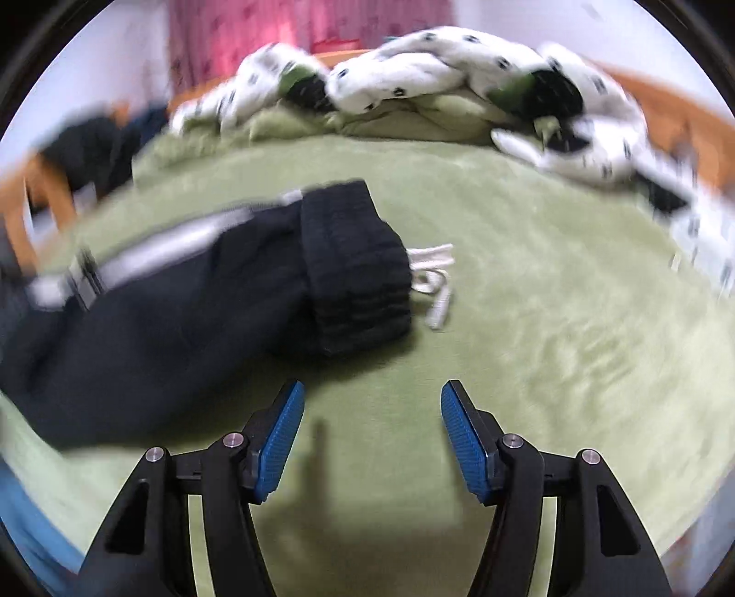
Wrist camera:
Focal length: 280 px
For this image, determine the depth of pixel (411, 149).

48.1cm from the camera.

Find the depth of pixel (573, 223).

28.1cm.

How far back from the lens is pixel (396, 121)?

That's 53.5cm.

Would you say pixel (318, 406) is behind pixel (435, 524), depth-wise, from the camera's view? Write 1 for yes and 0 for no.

1

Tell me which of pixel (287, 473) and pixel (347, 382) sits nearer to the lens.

That would be pixel (287, 473).

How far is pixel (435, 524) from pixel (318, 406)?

approx 9.1cm

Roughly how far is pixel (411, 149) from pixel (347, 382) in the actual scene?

Roughly 48.6cm in a straight line.

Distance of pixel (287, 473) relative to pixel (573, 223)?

It's about 39.1cm.

